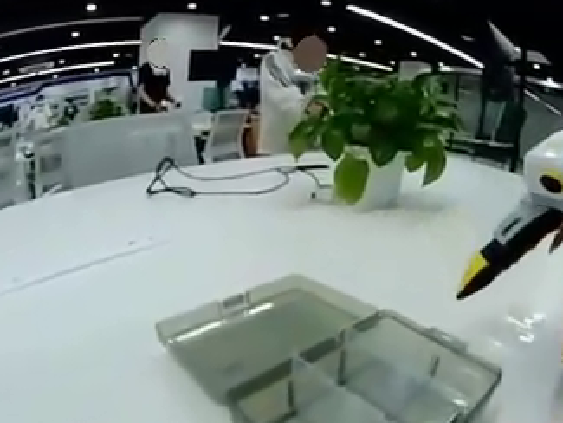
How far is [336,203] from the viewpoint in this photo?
76.9cm

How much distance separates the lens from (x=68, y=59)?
482.5 centimetres

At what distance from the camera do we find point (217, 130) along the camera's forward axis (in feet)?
9.772

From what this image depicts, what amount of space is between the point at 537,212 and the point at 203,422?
338 mm

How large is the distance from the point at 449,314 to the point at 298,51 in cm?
174.1

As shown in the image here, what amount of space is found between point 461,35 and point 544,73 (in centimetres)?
125.7

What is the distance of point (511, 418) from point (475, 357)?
67mm

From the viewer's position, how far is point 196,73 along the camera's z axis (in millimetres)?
3744

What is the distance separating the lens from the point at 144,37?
488.6cm

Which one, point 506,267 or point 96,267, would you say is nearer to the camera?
point 506,267

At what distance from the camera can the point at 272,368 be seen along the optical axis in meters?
0.222

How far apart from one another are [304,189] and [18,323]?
0.683m

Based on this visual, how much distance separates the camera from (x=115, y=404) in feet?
0.767

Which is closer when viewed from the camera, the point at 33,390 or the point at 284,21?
the point at 33,390

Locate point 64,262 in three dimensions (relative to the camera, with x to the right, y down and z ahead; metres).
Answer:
(-0.332, 0.060, 0.486)

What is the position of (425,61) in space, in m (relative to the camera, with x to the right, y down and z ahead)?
(2.015, -2.316, 4.822)

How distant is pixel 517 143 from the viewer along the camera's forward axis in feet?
5.936

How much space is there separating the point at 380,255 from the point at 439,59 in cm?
526.0

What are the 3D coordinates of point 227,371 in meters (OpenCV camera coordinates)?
(-0.040, 0.111, 0.238)

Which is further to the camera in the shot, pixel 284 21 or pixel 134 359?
pixel 284 21

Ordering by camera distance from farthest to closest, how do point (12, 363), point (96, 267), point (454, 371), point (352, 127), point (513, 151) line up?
point (513, 151) → point (352, 127) → point (96, 267) → point (12, 363) → point (454, 371)

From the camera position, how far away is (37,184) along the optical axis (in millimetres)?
2210

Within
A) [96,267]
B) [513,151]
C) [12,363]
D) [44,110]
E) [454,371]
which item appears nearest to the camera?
[454,371]
